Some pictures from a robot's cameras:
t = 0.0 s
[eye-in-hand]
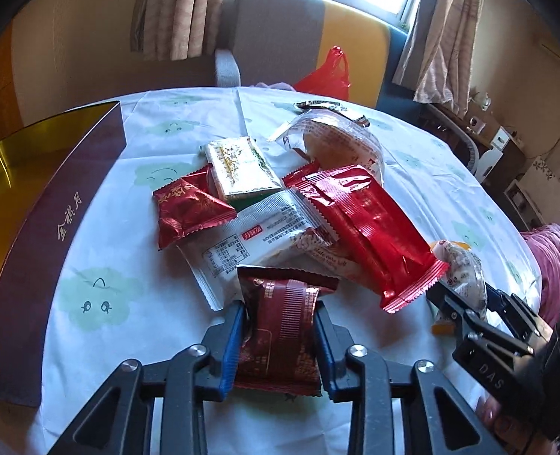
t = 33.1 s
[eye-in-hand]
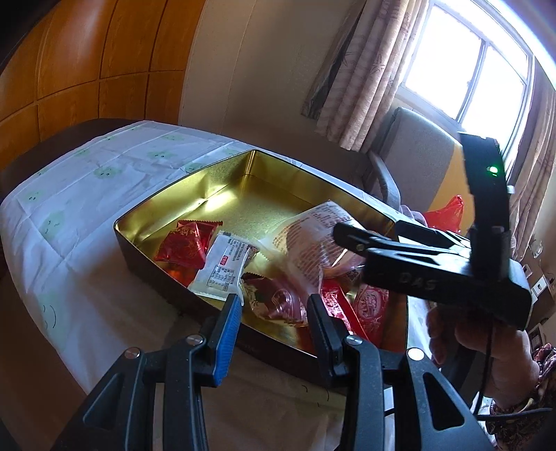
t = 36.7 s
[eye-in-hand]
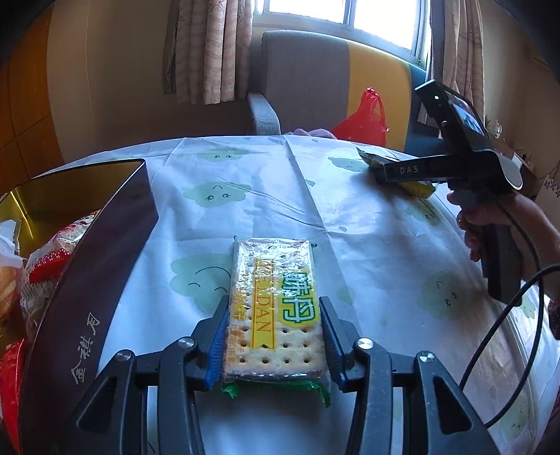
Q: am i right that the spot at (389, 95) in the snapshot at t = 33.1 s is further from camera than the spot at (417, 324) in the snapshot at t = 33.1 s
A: Yes.
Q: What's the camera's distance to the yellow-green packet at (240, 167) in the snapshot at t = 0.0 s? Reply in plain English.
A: Along the camera's viewing axis, the yellow-green packet at (240, 167) in the snapshot at t = 0.0 s is 181 millimeters out.
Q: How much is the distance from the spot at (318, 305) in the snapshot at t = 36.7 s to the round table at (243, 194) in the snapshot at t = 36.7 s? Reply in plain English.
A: The direct distance between the spot at (318, 305) in the snapshot at t = 36.7 s and the round table at (243, 194) in the snapshot at t = 36.7 s works out to 135 millimeters.
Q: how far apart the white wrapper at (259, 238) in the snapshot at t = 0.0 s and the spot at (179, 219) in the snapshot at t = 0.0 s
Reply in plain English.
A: The straight-line distance between the white wrapper at (259, 238) in the snapshot at t = 0.0 s and the spot at (179, 219) in the snapshot at t = 0.0 s is 53 millimeters.
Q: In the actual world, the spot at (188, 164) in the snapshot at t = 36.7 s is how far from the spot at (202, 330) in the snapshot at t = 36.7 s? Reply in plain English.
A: A straight line from the spot at (188, 164) in the snapshot at t = 36.7 s to the spot at (202, 330) in the snapshot at t = 36.7 s would be 223 millimeters long.
